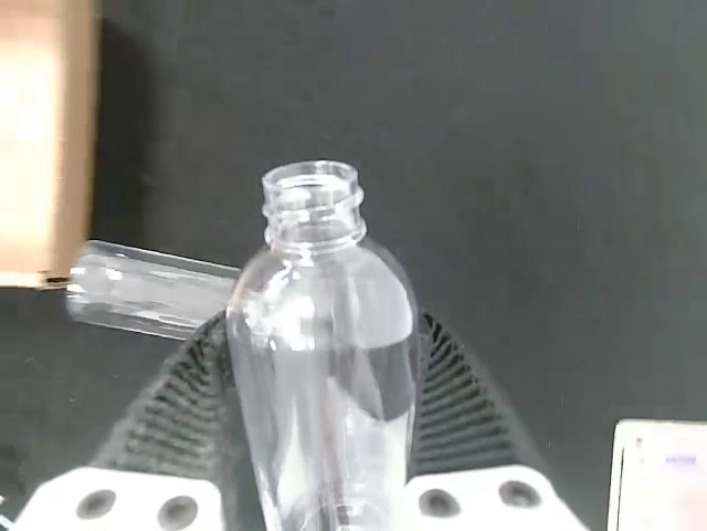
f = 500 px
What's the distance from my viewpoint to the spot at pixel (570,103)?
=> 33.1 cm
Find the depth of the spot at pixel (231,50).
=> 29.5 cm
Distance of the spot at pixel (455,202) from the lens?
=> 31.3 cm
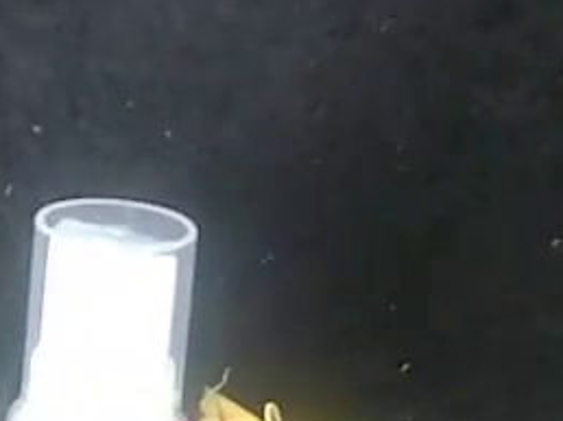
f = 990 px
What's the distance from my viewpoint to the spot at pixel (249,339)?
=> 12.3 cm
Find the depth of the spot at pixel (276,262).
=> 12.1 cm
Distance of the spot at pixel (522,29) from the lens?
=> 11.6 cm
